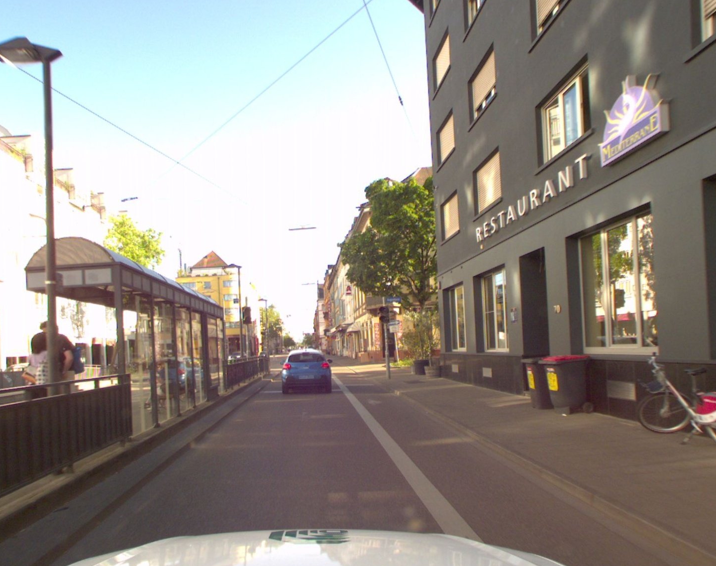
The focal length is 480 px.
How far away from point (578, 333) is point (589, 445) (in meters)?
3.96

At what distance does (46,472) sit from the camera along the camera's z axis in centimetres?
407

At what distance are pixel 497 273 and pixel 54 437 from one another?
42.0 feet

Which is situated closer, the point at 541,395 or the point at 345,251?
the point at 541,395

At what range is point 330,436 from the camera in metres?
7.91

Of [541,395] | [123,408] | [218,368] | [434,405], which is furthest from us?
[218,368]

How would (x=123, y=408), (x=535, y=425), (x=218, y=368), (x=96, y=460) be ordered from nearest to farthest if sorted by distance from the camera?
(x=96, y=460) → (x=123, y=408) → (x=535, y=425) → (x=218, y=368)

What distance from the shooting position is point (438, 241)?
19390 millimetres

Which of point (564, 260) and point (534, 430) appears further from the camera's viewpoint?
point (564, 260)

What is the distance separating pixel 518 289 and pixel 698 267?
547 cm

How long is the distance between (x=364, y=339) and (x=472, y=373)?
27.3 meters

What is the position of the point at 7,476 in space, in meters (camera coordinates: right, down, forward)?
(-2.91, 1.57, 3.54)

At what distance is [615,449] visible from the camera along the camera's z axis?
6272mm

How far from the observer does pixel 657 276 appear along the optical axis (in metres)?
7.77

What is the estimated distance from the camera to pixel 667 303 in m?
7.63

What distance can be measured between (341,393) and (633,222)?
31.3 feet

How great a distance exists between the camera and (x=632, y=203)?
27.6ft

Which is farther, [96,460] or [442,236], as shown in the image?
[442,236]

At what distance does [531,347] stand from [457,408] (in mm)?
2821

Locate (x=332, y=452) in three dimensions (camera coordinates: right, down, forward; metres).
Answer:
(-0.37, 2.42, 6.75)

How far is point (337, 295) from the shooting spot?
7805 cm

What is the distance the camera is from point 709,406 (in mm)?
6068

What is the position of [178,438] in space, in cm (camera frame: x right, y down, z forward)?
(-291, 249, 733)
